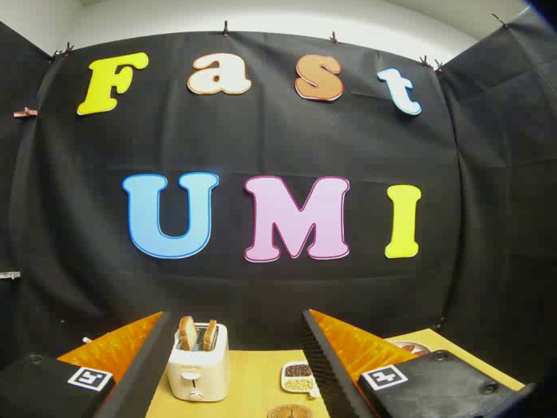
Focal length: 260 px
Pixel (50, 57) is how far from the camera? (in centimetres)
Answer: 65.0
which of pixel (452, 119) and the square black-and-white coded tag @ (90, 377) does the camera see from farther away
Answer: pixel (452, 119)
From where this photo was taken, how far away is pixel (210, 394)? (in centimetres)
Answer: 38.2
